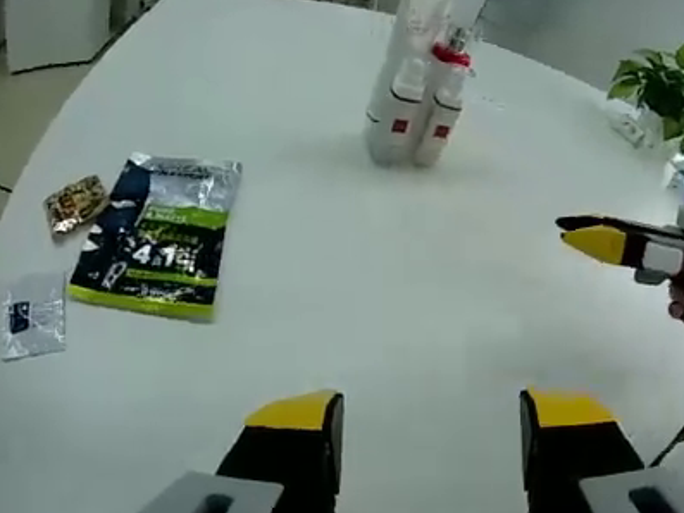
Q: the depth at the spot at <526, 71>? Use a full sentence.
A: The z-distance from the camera to the spot at <526, 71> is 35.8 inches.
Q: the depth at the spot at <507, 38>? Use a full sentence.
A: The z-distance from the camera to the spot at <507, 38> is 104.8 inches.
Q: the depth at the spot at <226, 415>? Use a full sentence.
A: The z-distance from the camera to the spot at <226, 415> is 7.4 inches.
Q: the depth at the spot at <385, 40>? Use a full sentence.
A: The z-distance from the camera to the spot at <385, 40> is 27.7 inches.
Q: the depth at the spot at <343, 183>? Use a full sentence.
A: The z-distance from the camera to the spot at <343, 183> is 13.4 inches.
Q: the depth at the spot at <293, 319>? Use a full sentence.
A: The z-distance from the camera to the spot at <293, 319> is 9.4 inches.
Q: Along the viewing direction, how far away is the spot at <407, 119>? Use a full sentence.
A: In this image, the depth of the spot at <407, 119> is roughly 13.0 inches.
